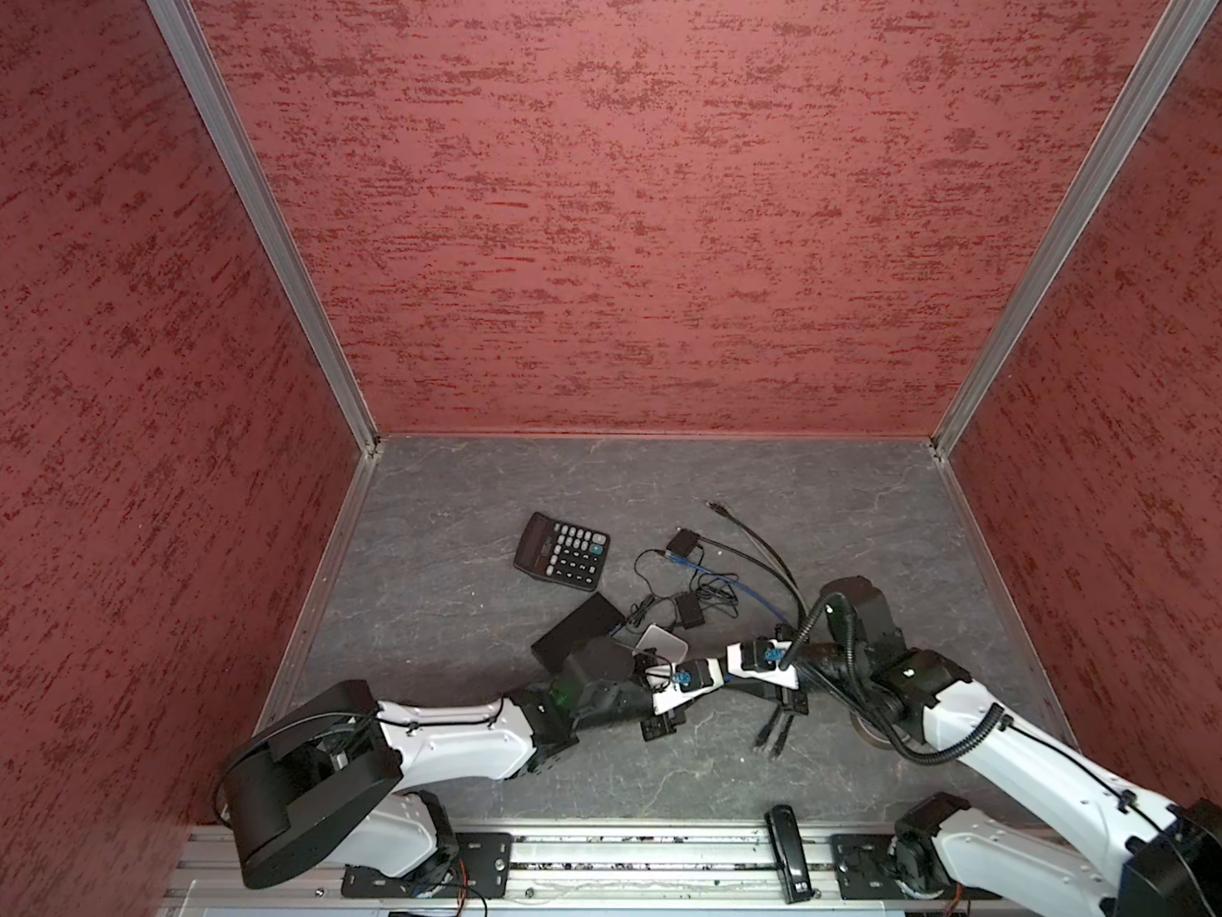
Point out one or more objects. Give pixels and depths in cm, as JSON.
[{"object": "black stapler", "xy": [785, 838], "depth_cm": 74.5}, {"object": "black desk calculator", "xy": [551, 550], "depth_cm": 103.6}]
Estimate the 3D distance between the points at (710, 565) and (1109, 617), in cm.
57.4
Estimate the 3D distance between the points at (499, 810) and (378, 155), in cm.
91.8
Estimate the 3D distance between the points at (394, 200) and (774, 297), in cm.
61.7
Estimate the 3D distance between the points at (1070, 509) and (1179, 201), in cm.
42.5
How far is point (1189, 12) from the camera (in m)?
0.710
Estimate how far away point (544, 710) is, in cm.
65.7
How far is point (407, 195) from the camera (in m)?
0.891
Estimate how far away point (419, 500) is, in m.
1.136
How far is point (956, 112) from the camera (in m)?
0.811
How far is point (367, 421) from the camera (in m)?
1.228
